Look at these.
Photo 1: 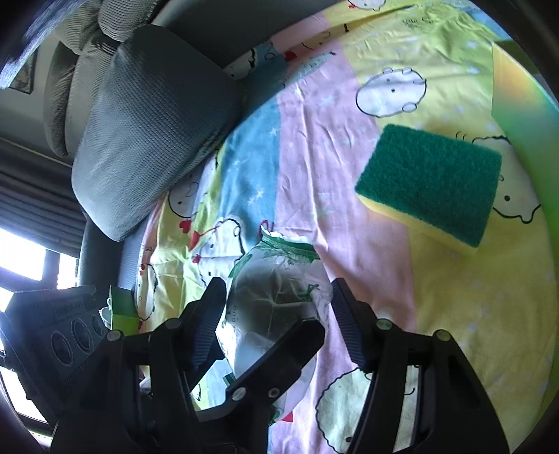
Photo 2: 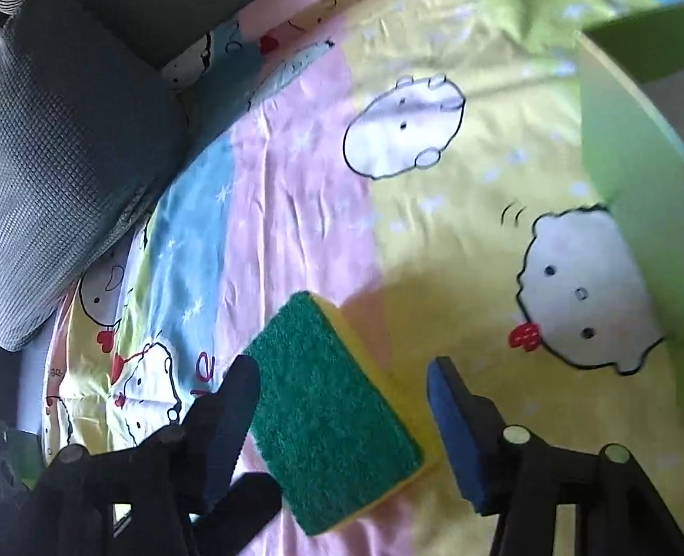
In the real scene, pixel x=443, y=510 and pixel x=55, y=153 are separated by 16.5 inches, point to point.
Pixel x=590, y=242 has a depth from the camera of 4.6 inches.
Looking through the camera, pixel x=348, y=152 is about 8.3 inches away.
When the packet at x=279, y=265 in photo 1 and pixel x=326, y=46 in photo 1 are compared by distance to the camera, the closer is the packet at x=279, y=265 in photo 1.
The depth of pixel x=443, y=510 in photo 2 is 4.6 inches.
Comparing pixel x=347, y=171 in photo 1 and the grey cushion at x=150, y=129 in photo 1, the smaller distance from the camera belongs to pixel x=347, y=171 in photo 1.
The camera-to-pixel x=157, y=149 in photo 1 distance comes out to 12.4 inches.
